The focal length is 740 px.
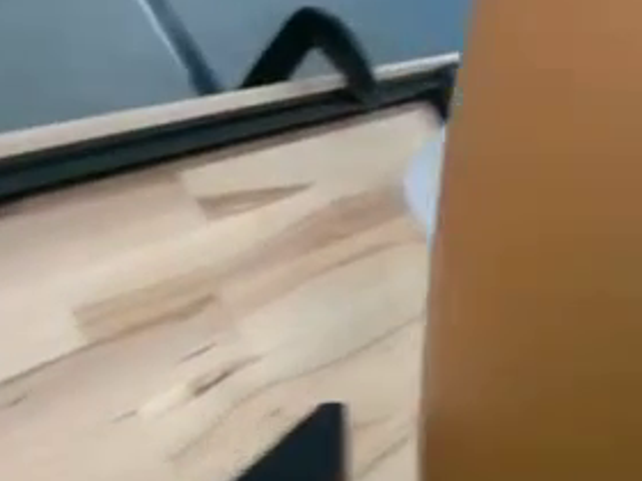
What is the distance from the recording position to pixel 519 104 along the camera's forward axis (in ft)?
0.229

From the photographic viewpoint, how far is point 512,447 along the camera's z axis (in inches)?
2.64

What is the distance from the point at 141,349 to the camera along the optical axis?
43.6 centimetres

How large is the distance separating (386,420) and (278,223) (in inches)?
6.28

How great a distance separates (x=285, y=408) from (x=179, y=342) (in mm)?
78

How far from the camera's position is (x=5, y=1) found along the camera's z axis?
1667mm

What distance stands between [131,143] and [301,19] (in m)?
0.205

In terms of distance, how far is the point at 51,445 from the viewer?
1.257 ft

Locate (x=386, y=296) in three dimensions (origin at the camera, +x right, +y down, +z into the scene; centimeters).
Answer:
(5.0, 4.3, 56.1)

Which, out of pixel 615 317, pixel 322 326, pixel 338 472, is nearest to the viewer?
pixel 615 317

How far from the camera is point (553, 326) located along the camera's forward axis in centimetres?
6.5

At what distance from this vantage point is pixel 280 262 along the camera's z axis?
523 mm

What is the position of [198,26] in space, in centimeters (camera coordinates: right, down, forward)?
(-30.6, -53.6, 194.2)

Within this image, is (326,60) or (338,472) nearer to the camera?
(338,472)

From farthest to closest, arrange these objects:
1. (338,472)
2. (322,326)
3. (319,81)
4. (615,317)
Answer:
(319,81) > (322,326) > (338,472) > (615,317)

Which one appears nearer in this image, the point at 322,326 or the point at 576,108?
the point at 576,108

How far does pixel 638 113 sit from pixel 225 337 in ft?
1.381

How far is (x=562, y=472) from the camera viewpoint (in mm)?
64

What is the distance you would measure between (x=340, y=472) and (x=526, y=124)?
44mm

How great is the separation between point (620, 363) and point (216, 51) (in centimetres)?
194.8

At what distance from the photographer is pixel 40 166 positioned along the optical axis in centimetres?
44.8

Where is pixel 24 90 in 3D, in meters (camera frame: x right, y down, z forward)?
(-0.604, -0.303, 1.576)

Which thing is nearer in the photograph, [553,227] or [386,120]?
[553,227]
